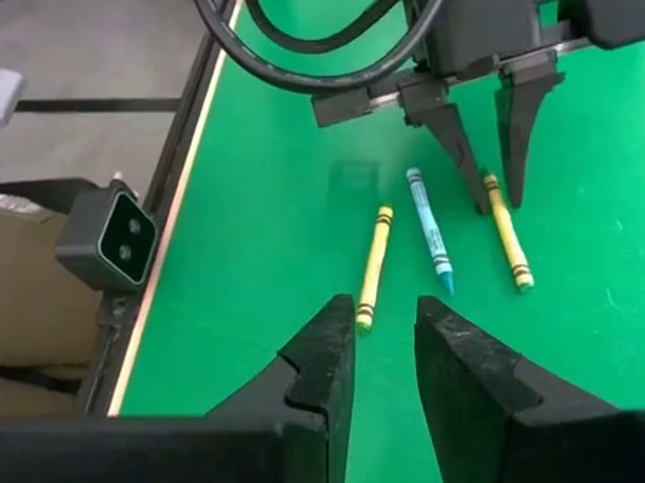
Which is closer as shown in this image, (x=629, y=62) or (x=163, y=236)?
(x=163, y=236)

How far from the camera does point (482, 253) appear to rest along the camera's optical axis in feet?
0.879

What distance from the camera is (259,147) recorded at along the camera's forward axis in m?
0.337

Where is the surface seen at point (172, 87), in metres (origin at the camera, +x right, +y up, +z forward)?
(-0.550, 0.567, 1.744)

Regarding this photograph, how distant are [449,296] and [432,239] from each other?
0.035 metres

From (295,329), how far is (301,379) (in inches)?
7.61

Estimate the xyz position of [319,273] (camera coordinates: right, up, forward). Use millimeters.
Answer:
(-1, -19, 275)

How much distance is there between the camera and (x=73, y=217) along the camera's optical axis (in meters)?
0.250

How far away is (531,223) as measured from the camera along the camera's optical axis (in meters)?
0.274

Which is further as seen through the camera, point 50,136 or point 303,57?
point 50,136

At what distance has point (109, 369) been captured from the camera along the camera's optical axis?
0.259 metres

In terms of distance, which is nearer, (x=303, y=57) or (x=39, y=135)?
(x=303, y=57)

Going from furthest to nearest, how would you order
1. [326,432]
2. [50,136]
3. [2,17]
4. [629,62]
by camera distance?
[2,17] → [50,136] → [629,62] → [326,432]

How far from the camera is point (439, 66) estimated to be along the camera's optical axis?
0.763 feet

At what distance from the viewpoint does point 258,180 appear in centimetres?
32.0

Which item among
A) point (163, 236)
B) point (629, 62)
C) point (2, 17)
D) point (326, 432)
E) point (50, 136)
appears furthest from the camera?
point (2, 17)

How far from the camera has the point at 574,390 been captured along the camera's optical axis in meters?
0.063

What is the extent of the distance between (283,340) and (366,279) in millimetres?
57

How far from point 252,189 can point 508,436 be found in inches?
10.76

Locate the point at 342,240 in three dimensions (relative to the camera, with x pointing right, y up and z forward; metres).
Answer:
(0.013, 0.000, 0.285)

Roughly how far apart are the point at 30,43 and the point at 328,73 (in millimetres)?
2220

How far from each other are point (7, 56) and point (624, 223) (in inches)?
95.86

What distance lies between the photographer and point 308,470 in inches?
1.67
